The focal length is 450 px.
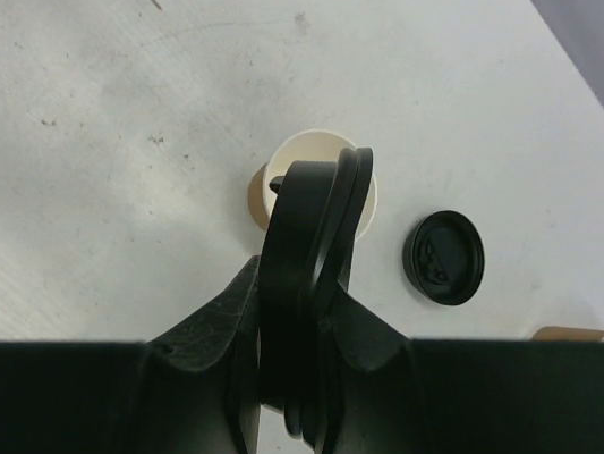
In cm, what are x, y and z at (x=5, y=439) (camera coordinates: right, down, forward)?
(-2.0, 1.4, 2.9)

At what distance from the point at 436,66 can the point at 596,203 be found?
10.98 inches

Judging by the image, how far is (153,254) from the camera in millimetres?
354

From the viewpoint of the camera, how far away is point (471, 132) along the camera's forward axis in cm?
48.1

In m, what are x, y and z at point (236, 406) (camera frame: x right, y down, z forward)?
(-0.010, 0.026, 0.065)

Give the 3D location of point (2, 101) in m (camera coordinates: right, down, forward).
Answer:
(-0.218, -0.091, 0.316)

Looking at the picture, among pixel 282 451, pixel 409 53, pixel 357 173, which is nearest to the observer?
pixel 357 173

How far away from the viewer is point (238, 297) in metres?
0.106

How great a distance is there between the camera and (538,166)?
51.7 centimetres

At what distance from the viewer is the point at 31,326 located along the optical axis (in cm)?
32.1

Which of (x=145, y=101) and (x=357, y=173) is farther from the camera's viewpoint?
(x=145, y=101)

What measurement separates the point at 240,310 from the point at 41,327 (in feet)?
0.960

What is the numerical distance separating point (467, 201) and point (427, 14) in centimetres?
20.1

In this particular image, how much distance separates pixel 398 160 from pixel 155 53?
24.4cm

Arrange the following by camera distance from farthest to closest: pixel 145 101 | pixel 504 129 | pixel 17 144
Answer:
pixel 504 129 > pixel 145 101 > pixel 17 144

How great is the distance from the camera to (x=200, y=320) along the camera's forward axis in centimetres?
9.2

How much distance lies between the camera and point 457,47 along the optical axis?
0.476 meters

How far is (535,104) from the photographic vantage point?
0.518 m

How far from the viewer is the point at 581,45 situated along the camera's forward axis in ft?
1.793

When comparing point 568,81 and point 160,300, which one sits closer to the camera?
point 160,300

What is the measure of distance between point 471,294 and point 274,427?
0.739 ft

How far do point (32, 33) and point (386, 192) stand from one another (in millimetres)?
327

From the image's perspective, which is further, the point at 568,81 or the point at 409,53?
the point at 568,81
